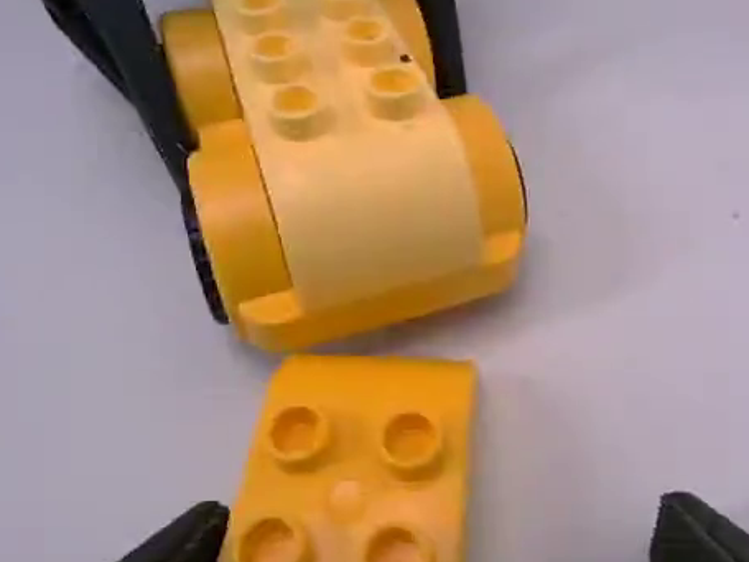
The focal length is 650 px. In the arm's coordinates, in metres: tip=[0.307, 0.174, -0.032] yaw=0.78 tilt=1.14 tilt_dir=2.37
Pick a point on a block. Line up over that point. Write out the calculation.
Block: pixel (344, 515)
Spot straight below the gripper: (446, 534)
Error right in the image ≈ -0.013 m
Error up in the image ≈ -0.001 m
Image right, in the arm's axes = (cos(yaw), sin(yaw)) = (cos(0.78), sin(0.78)) = (0.711, 0.703)
Image up, in the arm's axes = (-sin(yaw), cos(yaw)) = (-0.703, 0.711)
Move = error right × image right + error up × image up = -0.013 × (0.711, 0.703) + (-0.001) × (-0.703, 0.711) = (-0.009, -0.010) m
New position = tip + move = (0.307, 0.174) + (-0.009, -0.010) = (0.298, 0.164) m
Distance to move = √((-0.009)² + (-0.010)²) = 0.013 m
Lined up before the move (within 0.02 m)? 0.013 < 0.02, so yes
